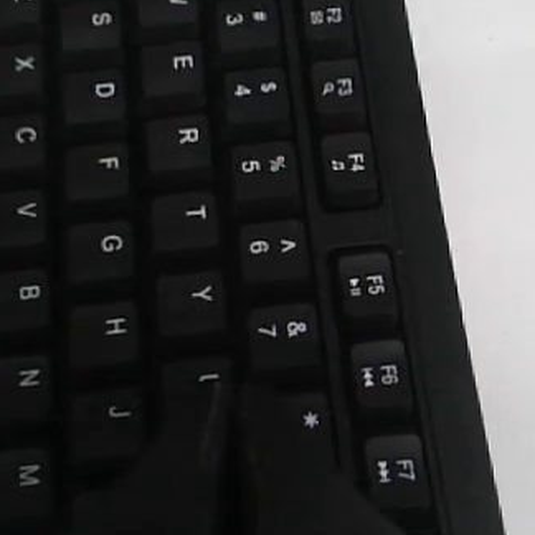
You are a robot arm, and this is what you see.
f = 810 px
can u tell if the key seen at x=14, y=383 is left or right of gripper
left
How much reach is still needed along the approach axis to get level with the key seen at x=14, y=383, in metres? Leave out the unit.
0.050
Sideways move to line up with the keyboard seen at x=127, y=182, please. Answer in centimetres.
2.1 to the left
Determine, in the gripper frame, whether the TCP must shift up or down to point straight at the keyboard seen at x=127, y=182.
up
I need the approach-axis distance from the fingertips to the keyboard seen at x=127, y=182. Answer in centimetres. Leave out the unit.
7.6
